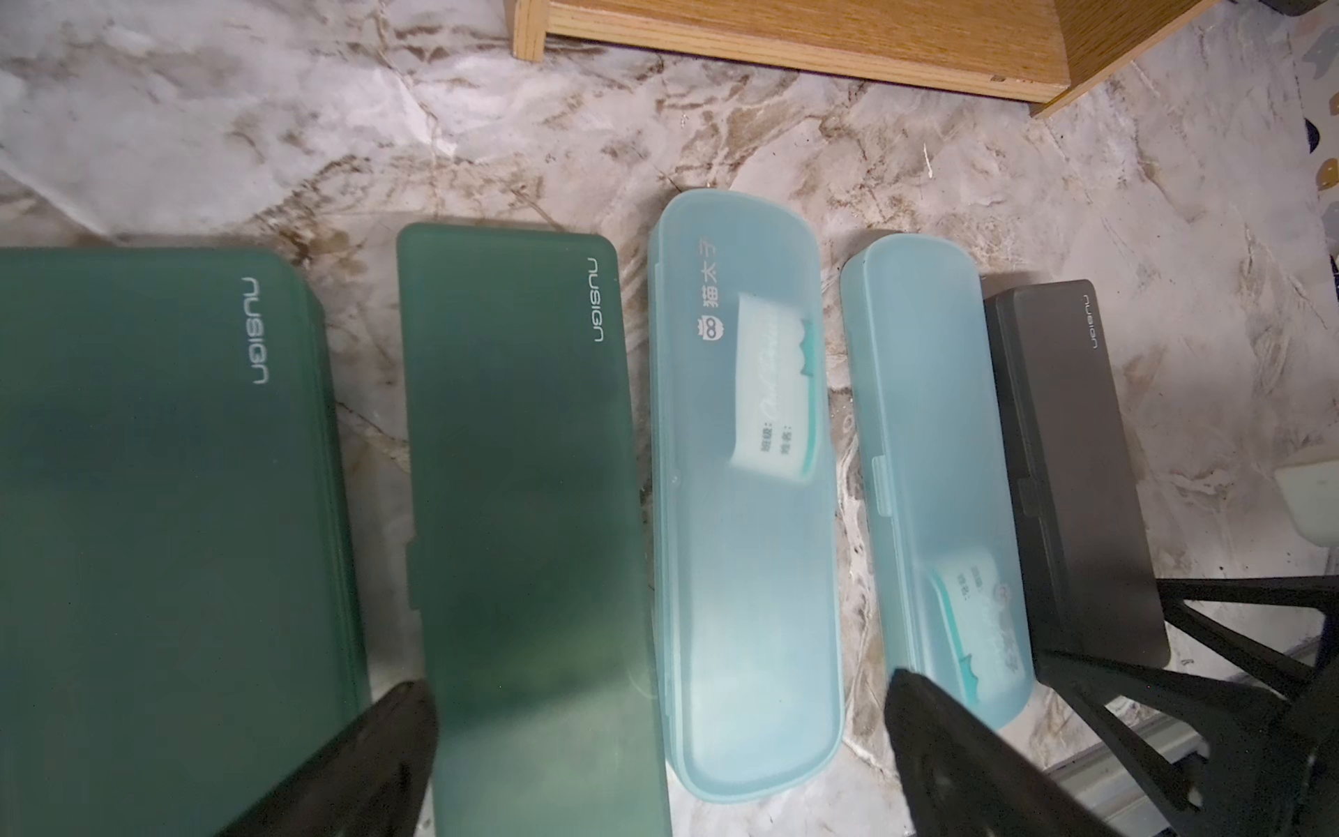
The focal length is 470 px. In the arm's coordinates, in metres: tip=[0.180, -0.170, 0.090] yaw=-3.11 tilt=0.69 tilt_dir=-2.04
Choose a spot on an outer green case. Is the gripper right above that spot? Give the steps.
Outer green case: at (527, 553)
Going straight down, the gripper lands at: (596, 629)
Offset right in the image ~ -0.021 m
Offset up in the image ~ 0.023 m
Image right, in the arm's axes = (cos(yaw), sin(yaw)) = (cos(-3.11), sin(-3.11)) = (-1.000, -0.032)
Image up, in the arm's axes = (-sin(yaw), cos(yaw)) = (0.032, -1.000)
Move = offset right * image right + offset up * image up = -0.021 * (-1.000, -0.032) + 0.023 * (0.032, -1.000) = (0.022, -0.022) m
Target = tip + move = (0.180, -0.170) + (0.022, -0.022) = (0.202, -0.192) m
Length of the move = sqrt(0.022**2 + (-0.022)**2) = 0.031 m
Lined up (within 0.02 m)? 0.031 >= 0.02, so no
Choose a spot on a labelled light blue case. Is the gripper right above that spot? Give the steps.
Labelled light blue case: at (923, 381)
Going straight down, the gripper lands at: (596, 629)
Offset right in the image ~ 0.153 m
Offset up in the image ~ 0.086 m
Image right, in the arm's axes = (cos(yaw), sin(yaw)) = (cos(-3.11), sin(-3.11)) = (-1.000, -0.032)
Image up, in the arm's axes = (-sin(yaw), cos(yaw)) = (0.032, -1.000)
Move = offset right * image right + offset up * image up = 0.153 * (-1.000, -0.032) + 0.086 * (0.032, -1.000) = (-0.150, -0.091) m
Target = tip + move = (0.180, -0.170) + (-0.150, -0.091) = (0.030, -0.261) m
Length of the move = sqrt((-0.150)**2 + (-0.091)**2) = 0.175 m
Lined up (within 0.02 m)? 0.175 >= 0.02, so no
